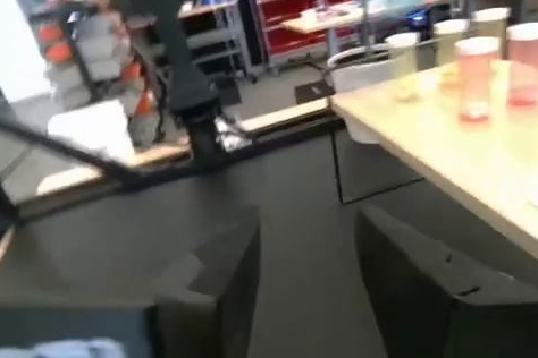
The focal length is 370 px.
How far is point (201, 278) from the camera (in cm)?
6.2
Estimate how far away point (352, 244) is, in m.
0.41
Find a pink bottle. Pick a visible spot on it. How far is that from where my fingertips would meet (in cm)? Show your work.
Where the fingertips would meet: pixel (307, 219), depth ≈ 10.9 cm
Pink bottle: pixel (528, 35), depth ≈ 28.1 cm
Ahead = object depth - fingertip depth = 28.1 - 10.9 = 17.2 cm
Right of the fingertips ≈ 18.8 cm
Down from the fingertips ≈ -11.2 cm
Distance = sqrt(ahead^2 + right^2 + down^2) = sqrt(17.2^2 + 18.8^2 + (-11.2)^2) = 27.8 cm
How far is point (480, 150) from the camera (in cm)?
25.8
